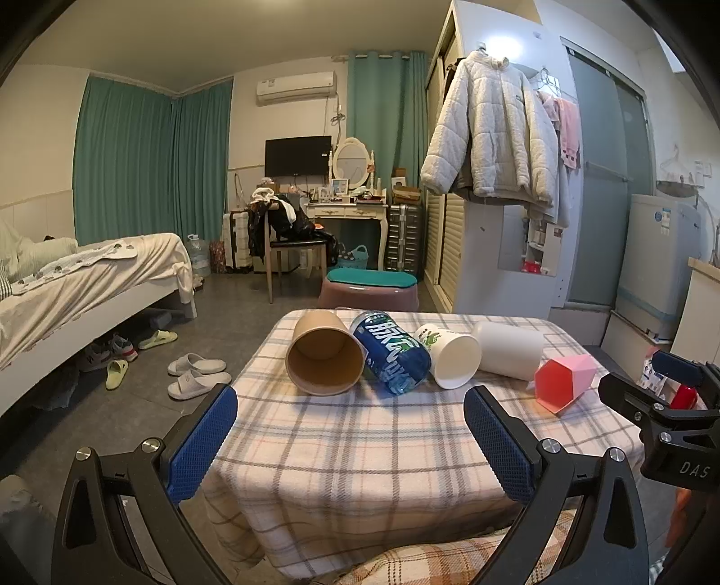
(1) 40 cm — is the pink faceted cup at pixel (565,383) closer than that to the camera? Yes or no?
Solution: Yes
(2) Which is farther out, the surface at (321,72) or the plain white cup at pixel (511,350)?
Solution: the surface at (321,72)
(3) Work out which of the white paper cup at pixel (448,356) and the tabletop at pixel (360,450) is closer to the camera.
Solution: Going with the tabletop.
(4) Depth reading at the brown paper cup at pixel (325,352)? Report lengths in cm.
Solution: I'd estimate 35.8 cm.
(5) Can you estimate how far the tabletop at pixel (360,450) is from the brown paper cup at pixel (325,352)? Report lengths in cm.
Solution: 14.8 cm or so.
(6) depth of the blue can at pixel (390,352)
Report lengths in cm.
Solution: I'd say 29.4 cm.
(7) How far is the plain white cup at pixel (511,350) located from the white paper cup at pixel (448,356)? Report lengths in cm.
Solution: My estimate is 9.2 cm.
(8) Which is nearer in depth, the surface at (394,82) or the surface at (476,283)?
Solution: It looks like the surface at (476,283) is nearer.
